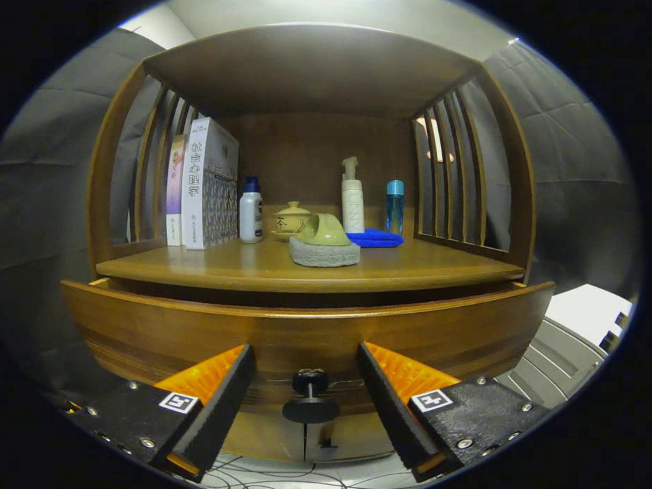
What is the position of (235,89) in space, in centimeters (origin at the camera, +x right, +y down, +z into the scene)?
(-17.4, -36.8, 33.5)

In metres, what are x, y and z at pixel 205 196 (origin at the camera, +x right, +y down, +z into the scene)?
(-0.184, -0.087, 0.311)

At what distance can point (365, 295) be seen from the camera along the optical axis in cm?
18.7

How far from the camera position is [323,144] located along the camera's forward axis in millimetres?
501

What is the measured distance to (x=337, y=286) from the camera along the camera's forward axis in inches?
7.26

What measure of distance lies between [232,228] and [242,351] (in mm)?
364

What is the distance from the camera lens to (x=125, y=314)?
0.429ft

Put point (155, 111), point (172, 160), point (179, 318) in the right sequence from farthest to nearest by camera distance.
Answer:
point (172, 160), point (155, 111), point (179, 318)

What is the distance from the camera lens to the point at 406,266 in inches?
9.39

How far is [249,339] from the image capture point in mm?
141

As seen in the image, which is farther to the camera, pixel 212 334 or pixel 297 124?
pixel 297 124

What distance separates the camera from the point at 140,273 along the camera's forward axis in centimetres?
17.6

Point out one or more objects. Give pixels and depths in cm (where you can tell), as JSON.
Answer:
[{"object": "green cup", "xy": [324, 230], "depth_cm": 25.4}, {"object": "drawer", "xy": [306, 330], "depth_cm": 14.4}, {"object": "small dark knob", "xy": [310, 395]}, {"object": "countertop", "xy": [299, 269], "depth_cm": 22.3}, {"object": "blue cloth", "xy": [374, 237], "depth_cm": 37.4}]

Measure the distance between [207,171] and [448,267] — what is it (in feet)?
1.204

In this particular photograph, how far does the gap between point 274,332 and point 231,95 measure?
20.19 inches

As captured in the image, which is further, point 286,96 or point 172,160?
point 286,96

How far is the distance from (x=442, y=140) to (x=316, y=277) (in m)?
0.411

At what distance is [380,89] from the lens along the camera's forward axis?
1.161 ft
